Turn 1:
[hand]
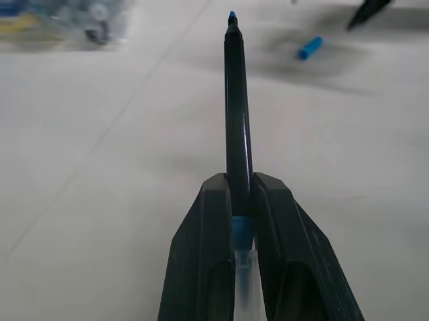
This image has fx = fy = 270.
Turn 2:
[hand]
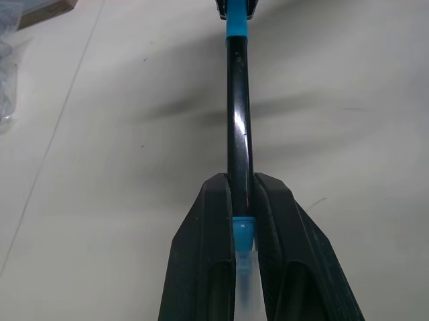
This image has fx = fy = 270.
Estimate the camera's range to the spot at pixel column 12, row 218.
237 millimetres
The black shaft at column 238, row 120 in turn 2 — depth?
102 millimetres
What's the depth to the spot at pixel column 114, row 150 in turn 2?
228 millimetres
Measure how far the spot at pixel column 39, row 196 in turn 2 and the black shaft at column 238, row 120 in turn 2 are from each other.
221 millimetres
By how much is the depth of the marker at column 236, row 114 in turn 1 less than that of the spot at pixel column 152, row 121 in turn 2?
124 millimetres
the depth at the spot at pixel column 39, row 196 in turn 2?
238 millimetres
